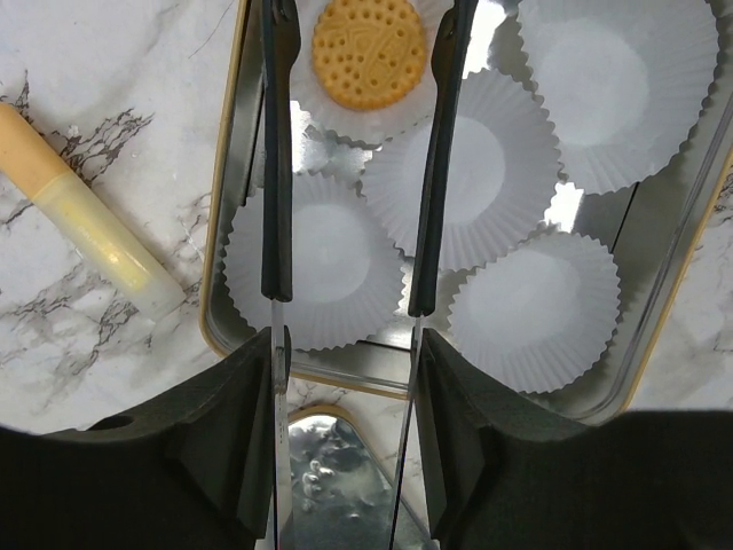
| left or right the tray located at 649,224 | right |
| the orange cookie located at 370,52 sideways correction | 0.7 centimeters right |
